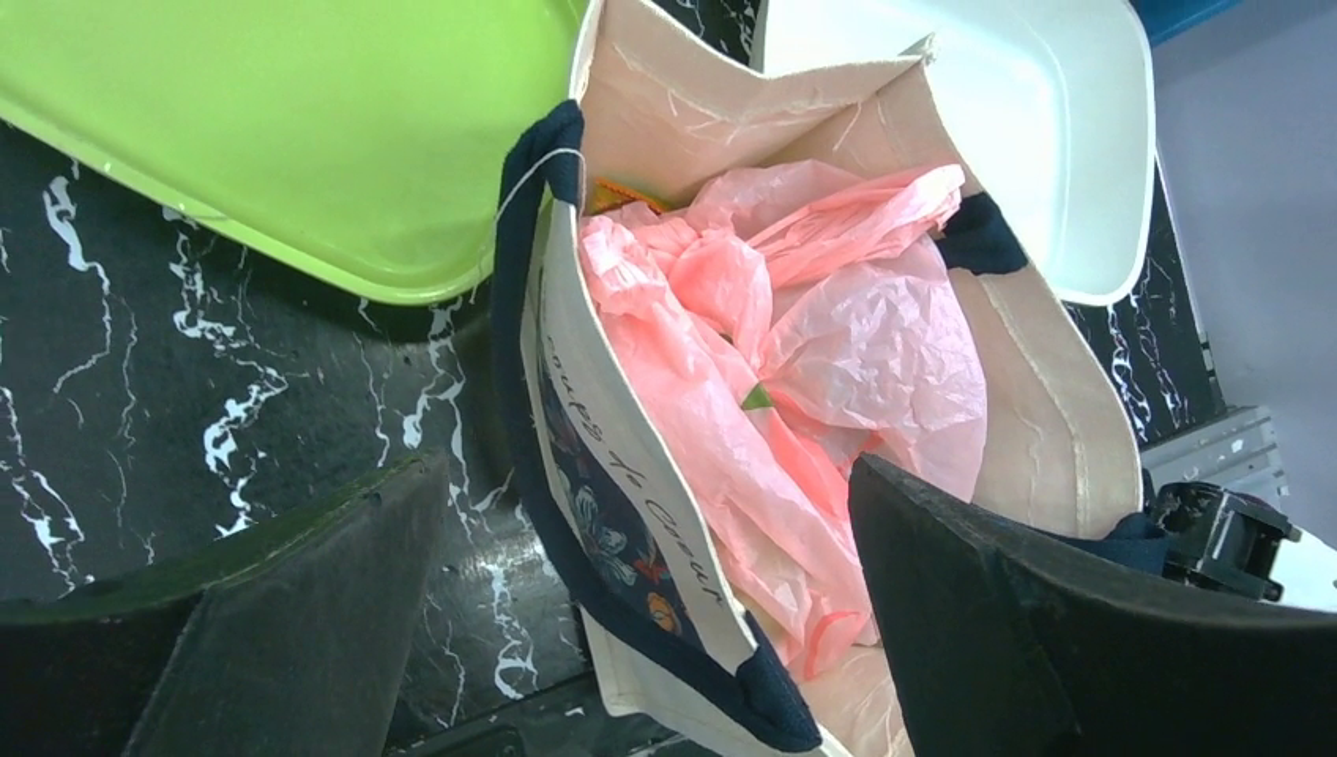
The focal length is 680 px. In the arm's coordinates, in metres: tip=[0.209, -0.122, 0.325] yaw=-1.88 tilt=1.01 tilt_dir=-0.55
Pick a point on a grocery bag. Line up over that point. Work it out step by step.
Grocery bag: at (820, 317)
Where the gripper would land: (482, 450)
Error right in the picture: about 0.114 m
Error up in the picture: about 0.057 m
Picture right, in the arm's axes = (cos(yaw), sin(yaw)) = (cos(-1.88), sin(-1.88)) = (-0.304, -0.953)
Picture up, in the arm's axes = (-sin(yaw), cos(yaw)) = (0.953, -0.304)
Move = error right * picture right + error up * picture up = 0.114 * (-0.304, -0.953) + 0.057 * (0.953, -0.304) = (0.020, -0.126) m
Goal = tip + move = (0.209, -0.122) + (0.020, -0.126) = (0.229, -0.248) m
Distance to move = sqrt(0.020^2 + (-0.126)^2) = 0.128 m
Lined up already (within 0.02 m)? 0.128 >= 0.02, so no
